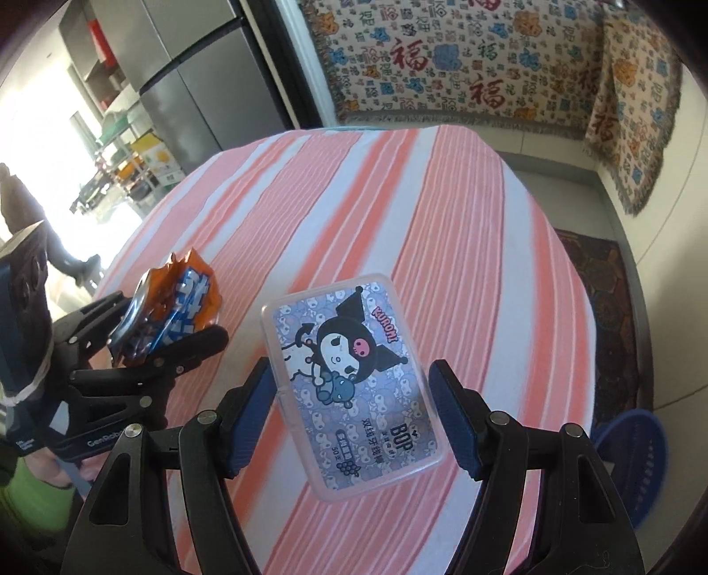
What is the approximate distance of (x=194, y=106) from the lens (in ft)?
2.625

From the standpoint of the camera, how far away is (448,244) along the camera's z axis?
0.185m

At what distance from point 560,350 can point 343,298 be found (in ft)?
0.443

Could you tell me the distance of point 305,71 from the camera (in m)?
0.634

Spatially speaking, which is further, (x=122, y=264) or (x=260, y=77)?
(x=260, y=77)

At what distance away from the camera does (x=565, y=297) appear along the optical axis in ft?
0.468

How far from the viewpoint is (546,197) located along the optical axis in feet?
2.336

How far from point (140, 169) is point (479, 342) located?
2016mm

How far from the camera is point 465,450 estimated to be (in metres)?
0.073

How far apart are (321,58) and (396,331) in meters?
0.915

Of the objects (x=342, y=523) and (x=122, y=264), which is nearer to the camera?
(x=342, y=523)

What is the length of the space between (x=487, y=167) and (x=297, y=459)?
0.925ft

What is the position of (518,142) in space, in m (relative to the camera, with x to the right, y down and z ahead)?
(0.549, -0.492, 0.671)

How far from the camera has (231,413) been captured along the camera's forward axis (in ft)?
0.259

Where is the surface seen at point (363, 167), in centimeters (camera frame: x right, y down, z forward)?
(1.2, -12.8, 25.9)

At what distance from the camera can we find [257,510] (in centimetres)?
12.5

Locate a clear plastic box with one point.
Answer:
(349, 380)
